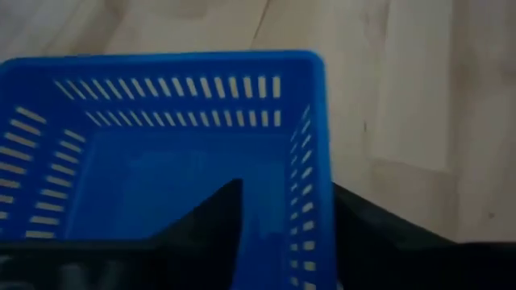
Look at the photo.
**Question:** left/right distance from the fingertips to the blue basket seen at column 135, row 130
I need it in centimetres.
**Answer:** Left by 9.0 cm.

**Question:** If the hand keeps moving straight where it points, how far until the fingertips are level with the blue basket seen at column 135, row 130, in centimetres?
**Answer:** 6.3 cm.

